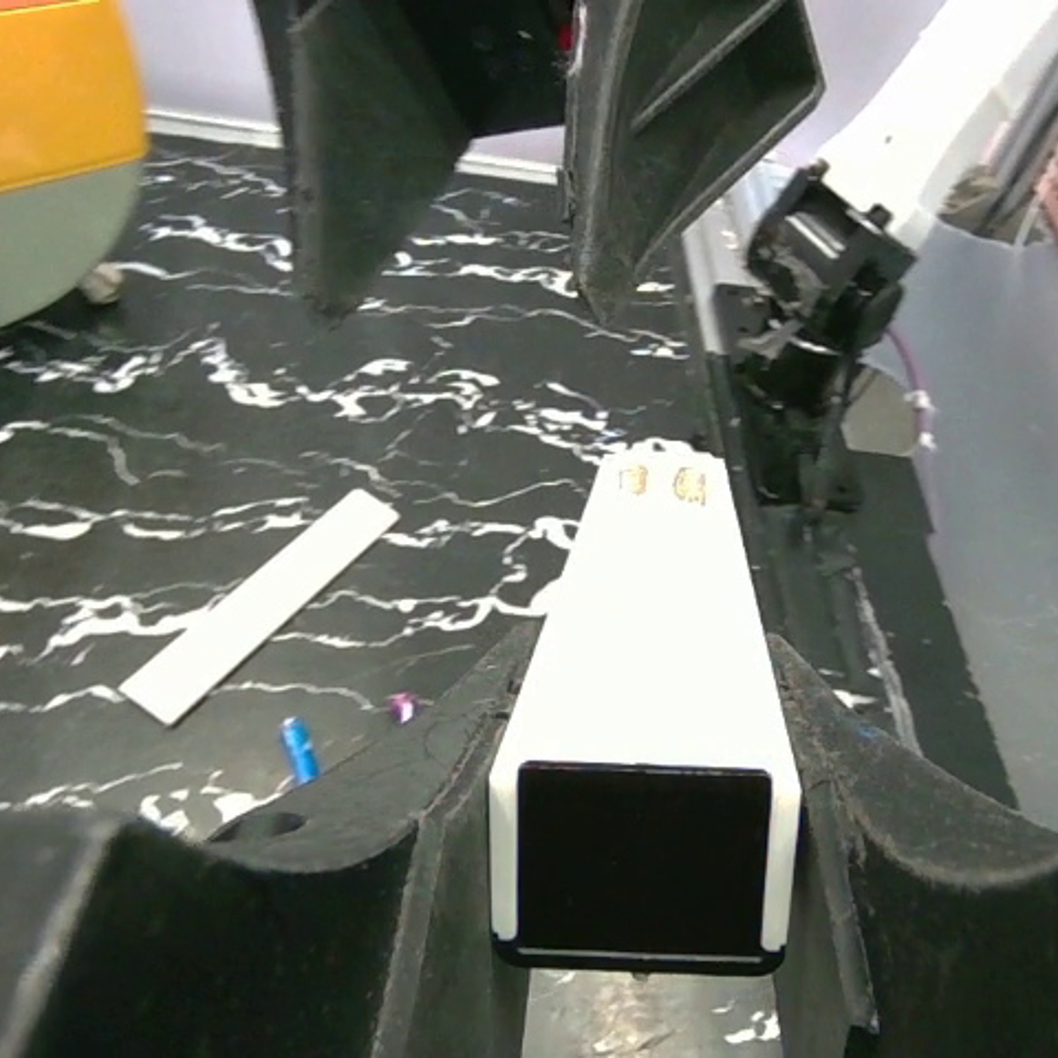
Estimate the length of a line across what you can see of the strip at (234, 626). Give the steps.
Real size ≈ 15.0 cm
Edges: (143, 708), (377, 500)
Size in the image = √((377 − 143)² + (708 − 500)²) = 313 px
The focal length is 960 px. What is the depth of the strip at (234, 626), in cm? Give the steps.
Distance from the camera = focal length × real size / size in the image = 960 × 15.0 / 313 = 46.0 cm
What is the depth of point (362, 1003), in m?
0.061
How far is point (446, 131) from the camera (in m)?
0.255
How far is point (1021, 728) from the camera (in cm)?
51.7
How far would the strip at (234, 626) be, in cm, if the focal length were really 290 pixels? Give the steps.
Distance from the camera = focal length × real size / size in the image = 290 × 15.0 / 313 = 13.9 cm
